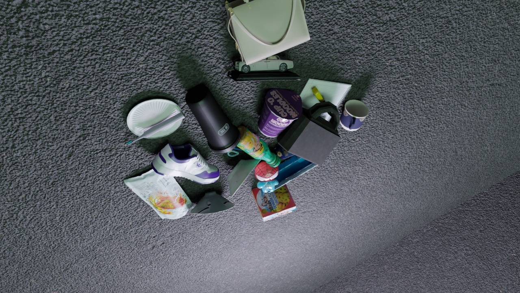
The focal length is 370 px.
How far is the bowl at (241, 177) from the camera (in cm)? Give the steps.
Opposite edges: (259, 159), (230, 196)
Physical span ≈ 16.5 cm
Span in pixels = √((259 − 230)² + (196 − 159)²) = 47 px
Distance from the camera = focal length × physical span ÷ span in pixels = 370 × 16.5 ÷ 47 = 129.9 cm
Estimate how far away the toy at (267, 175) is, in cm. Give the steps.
Opposite edges: (264, 161), (264, 193)
Physical span ≈ 12.2 cm
Span in pixels = 193 − 161 = 32 px
Distance from the camera = focal length × physical span ÷ span in pixels = 370 × 12.2 ÷ 32 = 141.1 cm
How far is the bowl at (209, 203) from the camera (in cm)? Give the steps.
Opposite edges: (190, 212), (233, 203)
Physical span ≈ 16.9 cm
Span in pixels = √((233 − 190)² + (212 − 203)²) = 44 px
Distance from the camera = focal length × physical span ÷ span in pixels = 370 × 16.9 ÷ 44 = 142.1 cm
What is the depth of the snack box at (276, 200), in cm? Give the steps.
Opposite edges: (256, 205), (290, 193)
Physical span ≈ 14.5 cm
Span in pixels = √((290 − 256)² + (205 − 193)²) = 36 px
Distance from the camera = focal length × physical span ÷ span in pixels = 370 × 14.5 ÷ 36 = 149.0 cm
